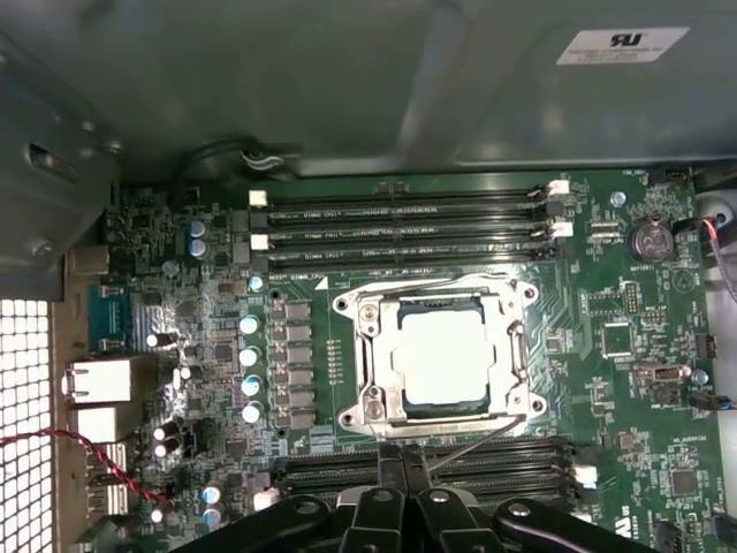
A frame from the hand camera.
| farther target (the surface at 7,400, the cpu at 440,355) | The cpu at 440,355 |
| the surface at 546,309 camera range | 23.0 centimetres |
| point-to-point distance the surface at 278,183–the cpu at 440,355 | 11.5 centimetres |
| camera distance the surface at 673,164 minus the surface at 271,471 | 3.7 centimetres |
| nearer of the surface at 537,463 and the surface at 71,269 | The surface at 71,269 |
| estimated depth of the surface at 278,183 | 22.5 centimetres |
